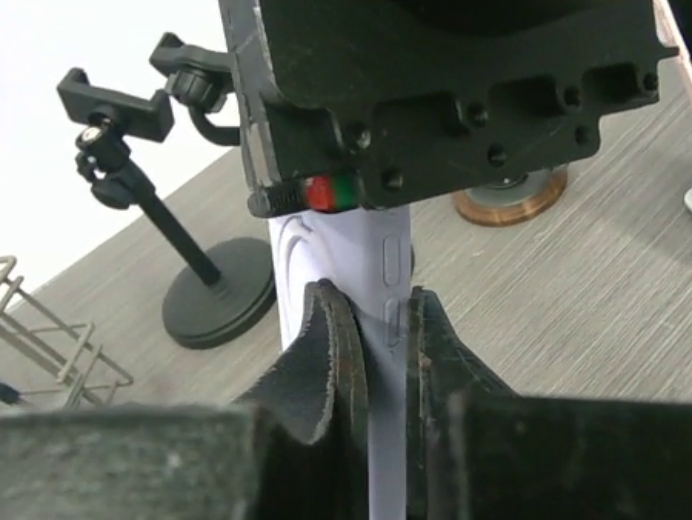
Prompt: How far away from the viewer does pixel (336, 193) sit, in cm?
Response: 8.6 cm.

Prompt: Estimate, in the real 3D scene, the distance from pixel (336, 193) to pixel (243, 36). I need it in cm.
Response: 2.4 cm.

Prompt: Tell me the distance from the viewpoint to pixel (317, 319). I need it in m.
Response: 0.120 m.

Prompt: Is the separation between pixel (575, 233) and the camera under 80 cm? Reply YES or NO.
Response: YES.

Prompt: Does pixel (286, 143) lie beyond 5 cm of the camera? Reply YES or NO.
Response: YES.

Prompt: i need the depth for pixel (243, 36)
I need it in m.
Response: 0.076 m.

